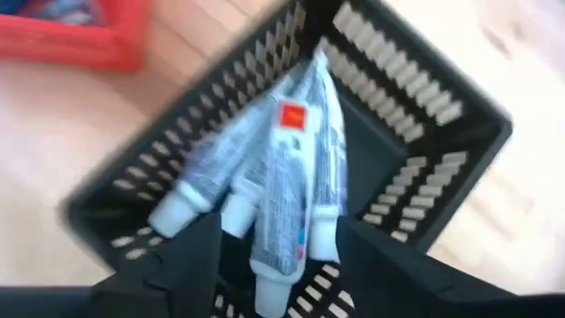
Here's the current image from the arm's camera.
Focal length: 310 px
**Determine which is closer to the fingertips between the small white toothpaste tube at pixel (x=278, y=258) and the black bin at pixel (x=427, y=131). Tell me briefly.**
the small white toothpaste tube

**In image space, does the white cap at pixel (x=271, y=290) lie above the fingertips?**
No.

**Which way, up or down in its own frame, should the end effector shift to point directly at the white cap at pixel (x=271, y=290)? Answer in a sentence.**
Move down.

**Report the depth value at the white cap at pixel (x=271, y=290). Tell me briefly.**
Approximately 14.2 cm.

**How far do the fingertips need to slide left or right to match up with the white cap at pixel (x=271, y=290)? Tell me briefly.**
Maybe 0.3 cm to the left.

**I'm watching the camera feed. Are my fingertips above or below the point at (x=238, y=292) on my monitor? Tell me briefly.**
In the picture, the fingertips are above the point at (x=238, y=292).

